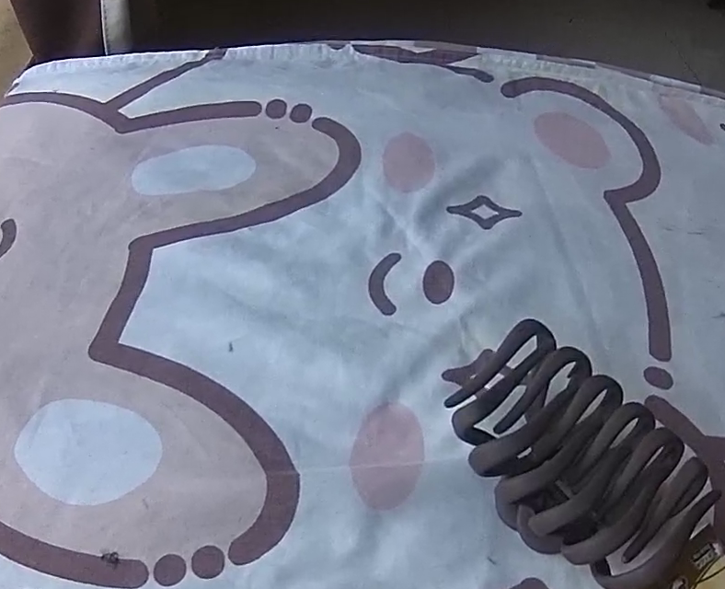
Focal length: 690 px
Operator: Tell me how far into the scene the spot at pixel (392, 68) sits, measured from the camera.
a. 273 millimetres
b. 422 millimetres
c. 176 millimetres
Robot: b.
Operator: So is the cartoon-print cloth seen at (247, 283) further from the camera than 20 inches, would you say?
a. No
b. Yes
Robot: a.
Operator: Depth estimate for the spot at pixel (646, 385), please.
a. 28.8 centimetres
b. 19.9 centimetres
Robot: a.
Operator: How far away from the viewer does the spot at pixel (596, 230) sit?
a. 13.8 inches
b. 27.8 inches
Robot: a.
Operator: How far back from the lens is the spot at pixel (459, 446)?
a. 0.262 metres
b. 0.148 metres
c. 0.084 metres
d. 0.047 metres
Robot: a.
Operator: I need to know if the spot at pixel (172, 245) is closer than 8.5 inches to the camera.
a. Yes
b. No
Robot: b.
